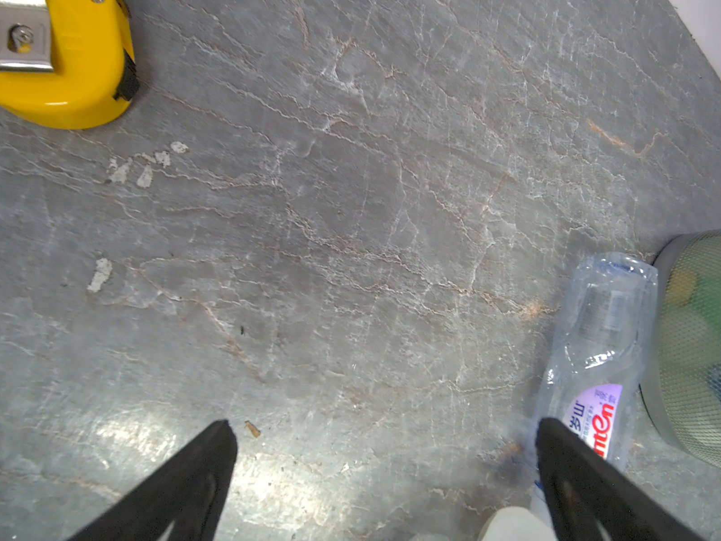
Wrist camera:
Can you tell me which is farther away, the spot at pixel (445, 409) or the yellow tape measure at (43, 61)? The farther one is the spot at pixel (445, 409).
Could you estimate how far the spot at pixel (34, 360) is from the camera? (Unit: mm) That's 144mm.
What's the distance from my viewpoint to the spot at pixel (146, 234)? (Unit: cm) Close to 15.7cm.
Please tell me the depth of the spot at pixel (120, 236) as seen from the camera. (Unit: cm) 15.4cm or so.
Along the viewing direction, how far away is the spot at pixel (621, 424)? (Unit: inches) About 7.3in from the camera.
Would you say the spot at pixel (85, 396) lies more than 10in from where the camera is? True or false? false
